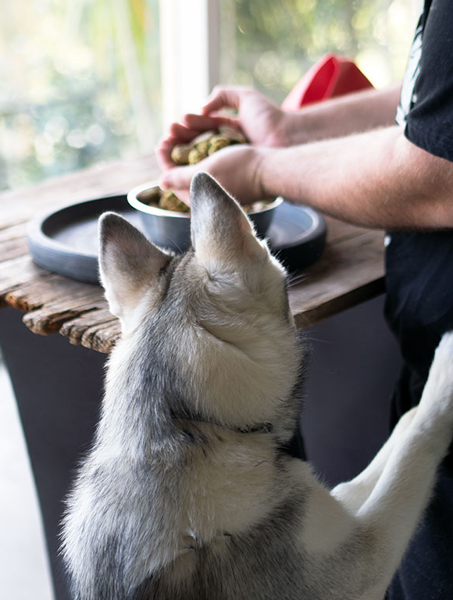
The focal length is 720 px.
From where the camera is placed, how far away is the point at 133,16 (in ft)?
10.2

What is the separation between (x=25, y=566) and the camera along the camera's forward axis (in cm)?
214

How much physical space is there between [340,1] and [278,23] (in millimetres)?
592

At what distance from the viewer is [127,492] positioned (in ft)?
2.91

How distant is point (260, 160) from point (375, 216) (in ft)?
0.78

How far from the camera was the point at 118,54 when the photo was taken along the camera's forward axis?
3165 mm

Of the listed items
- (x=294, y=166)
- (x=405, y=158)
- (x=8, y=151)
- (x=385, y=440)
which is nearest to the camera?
(x=405, y=158)

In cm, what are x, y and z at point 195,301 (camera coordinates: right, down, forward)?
(-4, 0, 92)

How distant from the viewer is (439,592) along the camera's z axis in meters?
1.27

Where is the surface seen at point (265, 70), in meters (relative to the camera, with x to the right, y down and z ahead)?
(0.21, -1.20, 3.74)

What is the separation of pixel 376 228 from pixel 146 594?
0.67 m

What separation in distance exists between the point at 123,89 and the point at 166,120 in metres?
0.24

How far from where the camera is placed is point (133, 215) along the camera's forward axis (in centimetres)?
152

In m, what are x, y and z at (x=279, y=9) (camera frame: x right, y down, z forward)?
(0.27, -1.48, 3.62)

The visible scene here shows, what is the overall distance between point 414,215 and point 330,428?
71cm

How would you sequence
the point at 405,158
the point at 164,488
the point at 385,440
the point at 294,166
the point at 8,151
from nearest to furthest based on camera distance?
the point at 164,488 → the point at 405,158 → the point at 294,166 → the point at 385,440 → the point at 8,151

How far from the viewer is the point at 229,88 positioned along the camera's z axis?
1617 millimetres

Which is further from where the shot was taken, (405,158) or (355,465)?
(355,465)

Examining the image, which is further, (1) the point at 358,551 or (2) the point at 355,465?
(2) the point at 355,465

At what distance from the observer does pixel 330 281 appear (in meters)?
1.22

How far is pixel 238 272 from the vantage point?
92 cm

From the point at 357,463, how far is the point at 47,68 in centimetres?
220

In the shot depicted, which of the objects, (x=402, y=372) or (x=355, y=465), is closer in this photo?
(x=402, y=372)
